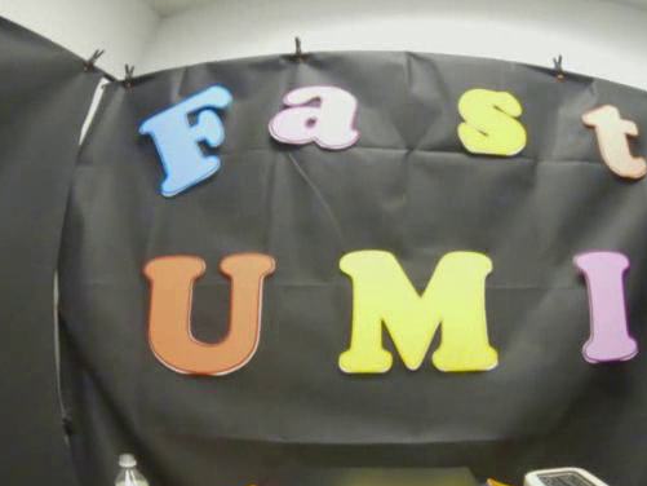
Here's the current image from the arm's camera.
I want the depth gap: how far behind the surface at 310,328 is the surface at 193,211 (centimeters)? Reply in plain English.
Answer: Seen from the camera, the surface at 193,211 lies further off than the surface at 310,328 by about 16.0 centimeters.
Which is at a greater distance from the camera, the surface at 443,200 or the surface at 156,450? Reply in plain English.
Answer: From the camera's viewpoint, the farther of the surface at 443,200 and the surface at 156,450 is the surface at 443,200.
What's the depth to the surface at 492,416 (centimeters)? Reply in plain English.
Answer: In camera coordinates, the surface at 492,416 has a depth of 75.0 centimeters.
